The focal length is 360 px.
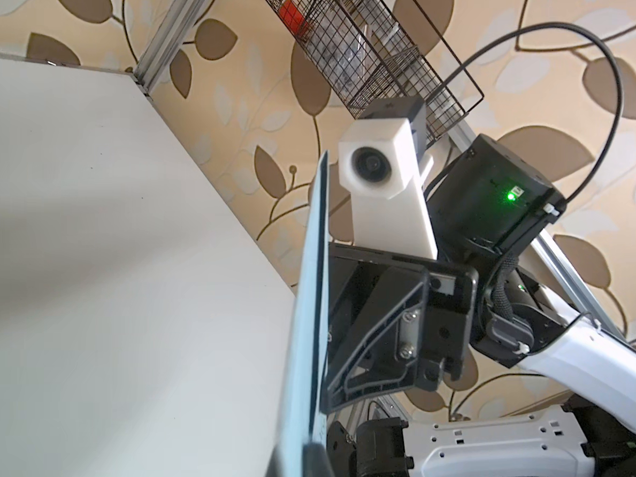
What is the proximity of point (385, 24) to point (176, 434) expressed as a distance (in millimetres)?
610

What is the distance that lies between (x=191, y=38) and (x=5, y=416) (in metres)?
0.697

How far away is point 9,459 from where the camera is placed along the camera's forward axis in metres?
0.276

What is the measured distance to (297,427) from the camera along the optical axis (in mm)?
80

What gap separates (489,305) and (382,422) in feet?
0.917

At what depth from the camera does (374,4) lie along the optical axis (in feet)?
1.905

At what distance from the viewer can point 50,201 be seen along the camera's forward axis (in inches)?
17.12

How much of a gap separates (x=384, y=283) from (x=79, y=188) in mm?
467

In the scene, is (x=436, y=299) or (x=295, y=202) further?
(x=295, y=202)

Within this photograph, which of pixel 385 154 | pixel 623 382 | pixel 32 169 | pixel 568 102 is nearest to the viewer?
pixel 385 154

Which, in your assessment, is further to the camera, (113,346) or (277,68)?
(277,68)

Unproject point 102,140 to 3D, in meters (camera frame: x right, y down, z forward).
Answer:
(-0.345, -0.146, 0.564)

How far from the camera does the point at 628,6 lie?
521mm

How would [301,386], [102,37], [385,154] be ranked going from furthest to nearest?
[102,37]
[385,154]
[301,386]

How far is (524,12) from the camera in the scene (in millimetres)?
559

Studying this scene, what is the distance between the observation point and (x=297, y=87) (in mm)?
700

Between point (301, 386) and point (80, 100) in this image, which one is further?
point (80, 100)

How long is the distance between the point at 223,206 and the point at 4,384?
452 millimetres

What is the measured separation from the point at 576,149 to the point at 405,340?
541mm

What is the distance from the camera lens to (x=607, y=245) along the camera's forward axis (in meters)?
0.591

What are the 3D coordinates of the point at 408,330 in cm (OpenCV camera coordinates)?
(4.9, 4.8, 19.8)

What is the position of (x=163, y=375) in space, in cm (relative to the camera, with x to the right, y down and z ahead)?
(-18.7, 15.5, 41.4)

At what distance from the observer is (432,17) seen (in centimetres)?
59.6
